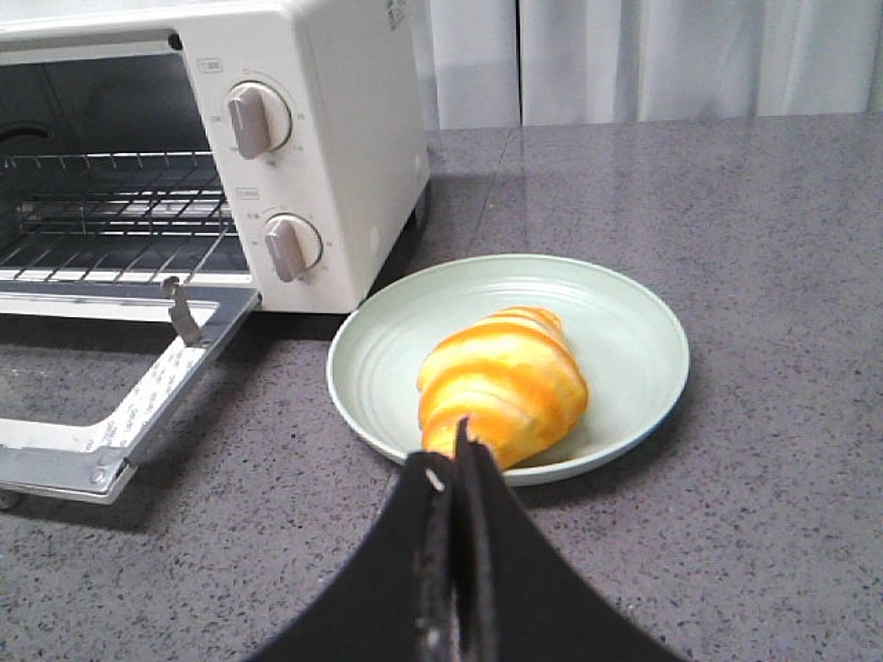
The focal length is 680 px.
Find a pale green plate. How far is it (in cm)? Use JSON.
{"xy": [627, 338], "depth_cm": 39.7}
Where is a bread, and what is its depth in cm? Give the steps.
Location: (507, 373)
Endpoints: (422, 429), (571, 355)
Size in pixels = √((571 - 422)² + (429 - 355)²) = 166 px
True size ≈ 7.7 cm
Depth = focal length · true size / size in pixels = 680 · 7.7 / 166 = 31.5 cm
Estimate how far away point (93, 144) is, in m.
0.62
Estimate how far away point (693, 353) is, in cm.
39.4
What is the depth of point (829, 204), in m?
0.52
